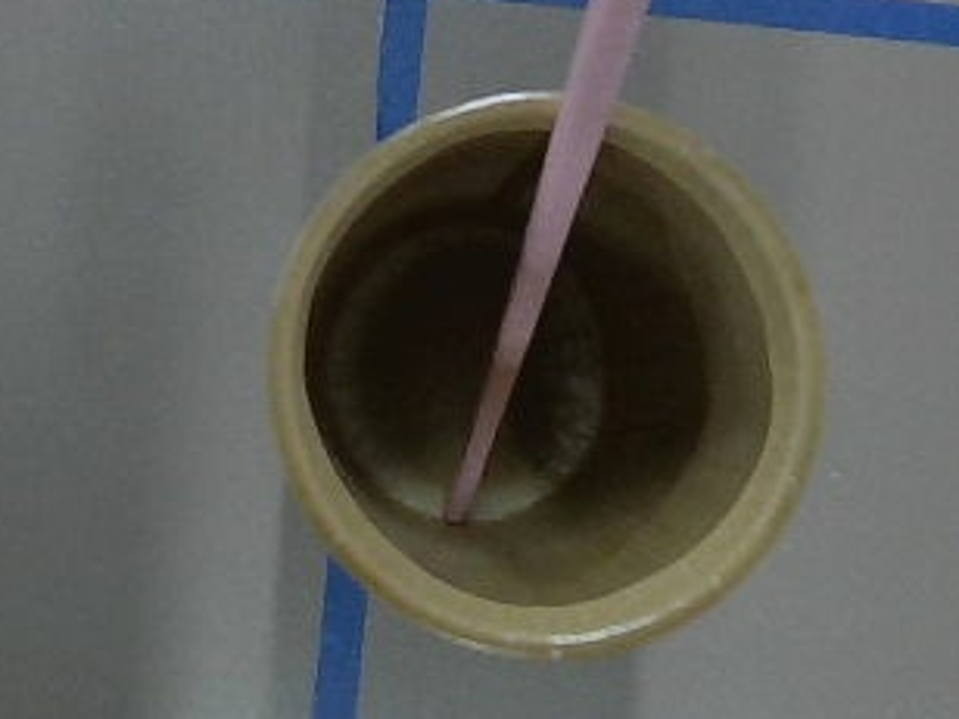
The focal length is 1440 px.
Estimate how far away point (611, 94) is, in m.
0.198
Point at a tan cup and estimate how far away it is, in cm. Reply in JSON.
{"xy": [658, 440], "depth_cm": 27.9}
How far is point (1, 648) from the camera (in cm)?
33.3
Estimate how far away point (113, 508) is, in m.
0.335
